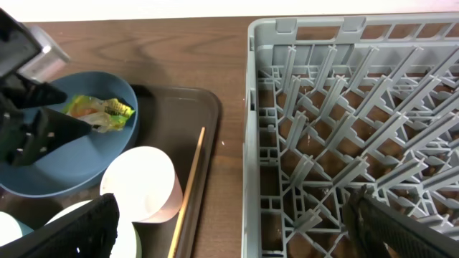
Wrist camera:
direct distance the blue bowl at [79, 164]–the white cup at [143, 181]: 0.167 m.
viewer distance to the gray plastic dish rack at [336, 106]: 0.356 m.
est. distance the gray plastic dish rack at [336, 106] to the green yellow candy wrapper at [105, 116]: 0.352 m.
